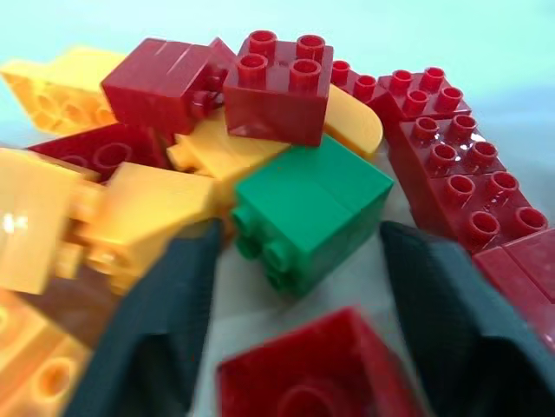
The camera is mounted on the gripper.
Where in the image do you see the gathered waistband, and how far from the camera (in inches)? Not found.
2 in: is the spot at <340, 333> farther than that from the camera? Yes.
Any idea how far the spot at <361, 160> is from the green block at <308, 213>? 1.1 in.
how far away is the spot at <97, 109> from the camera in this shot 5.2 in.
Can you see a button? No.
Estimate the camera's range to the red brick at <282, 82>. 4.2 in.
